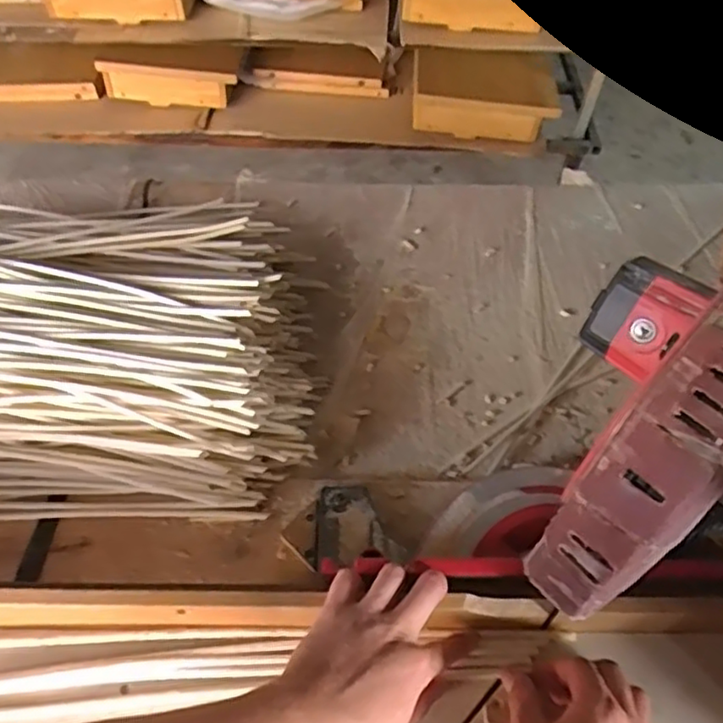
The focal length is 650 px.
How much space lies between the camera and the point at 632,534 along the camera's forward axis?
28.6cm

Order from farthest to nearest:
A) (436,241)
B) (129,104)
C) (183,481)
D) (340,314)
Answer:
(129,104) → (436,241) → (340,314) → (183,481)

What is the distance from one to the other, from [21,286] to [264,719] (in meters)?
0.599

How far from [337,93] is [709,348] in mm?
1924

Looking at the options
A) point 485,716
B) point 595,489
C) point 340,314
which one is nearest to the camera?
point 595,489

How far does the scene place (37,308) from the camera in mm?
747

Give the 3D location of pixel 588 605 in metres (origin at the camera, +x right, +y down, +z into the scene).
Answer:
(0.115, 0.123, 0.327)

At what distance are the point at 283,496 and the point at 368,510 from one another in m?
0.101

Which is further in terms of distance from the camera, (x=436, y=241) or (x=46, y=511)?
(x=436, y=241)

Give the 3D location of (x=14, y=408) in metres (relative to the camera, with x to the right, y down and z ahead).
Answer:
(-0.375, 0.051, 0.703)

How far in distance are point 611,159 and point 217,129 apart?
59.36 inches

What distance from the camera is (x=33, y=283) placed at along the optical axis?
2.568 ft

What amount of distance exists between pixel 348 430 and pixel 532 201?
54.6 centimetres

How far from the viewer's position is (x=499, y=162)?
2.290 meters

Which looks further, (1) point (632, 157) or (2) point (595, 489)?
(1) point (632, 157)

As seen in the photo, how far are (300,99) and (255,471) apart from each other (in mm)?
1599

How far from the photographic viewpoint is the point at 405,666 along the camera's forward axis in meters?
0.415

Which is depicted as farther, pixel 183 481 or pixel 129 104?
pixel 129 104

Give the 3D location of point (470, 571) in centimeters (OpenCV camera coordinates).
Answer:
(8.5, 16.4, 50.8)

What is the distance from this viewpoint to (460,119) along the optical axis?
6.037 ft

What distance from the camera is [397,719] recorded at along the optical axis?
1.324 ft

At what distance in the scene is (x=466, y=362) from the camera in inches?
33.38

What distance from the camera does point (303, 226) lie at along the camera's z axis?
99.9 centimetres
